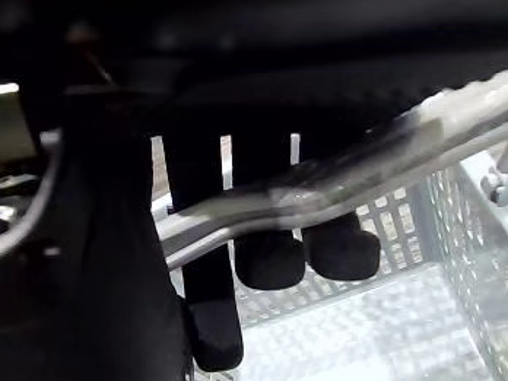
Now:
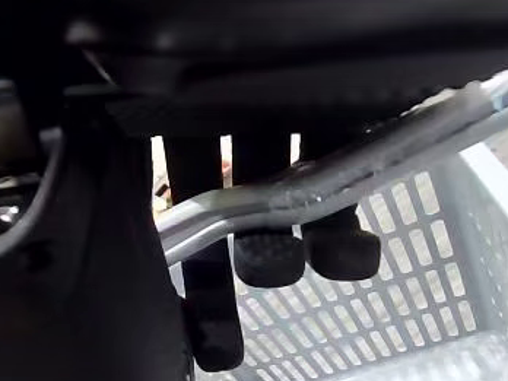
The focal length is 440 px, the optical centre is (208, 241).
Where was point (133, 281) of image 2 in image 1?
on the gripper
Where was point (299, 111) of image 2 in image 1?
on the gripper
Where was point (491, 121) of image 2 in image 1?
moved
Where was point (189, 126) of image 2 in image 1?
on the gripper
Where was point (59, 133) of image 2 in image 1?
on the gripper
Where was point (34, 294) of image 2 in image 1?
on the gripper
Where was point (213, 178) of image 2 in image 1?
on the gripper
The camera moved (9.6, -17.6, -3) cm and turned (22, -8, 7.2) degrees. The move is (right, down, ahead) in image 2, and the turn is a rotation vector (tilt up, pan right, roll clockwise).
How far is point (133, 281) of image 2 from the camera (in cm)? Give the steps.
In image 1: it moves with the camera, so can't triangulate
Depth by eye ≈ 7.3 cm
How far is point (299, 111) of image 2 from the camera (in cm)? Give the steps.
In image 1: it moves with the camera, so can't triangulate
Depth by eye ≈ 6.5 cm
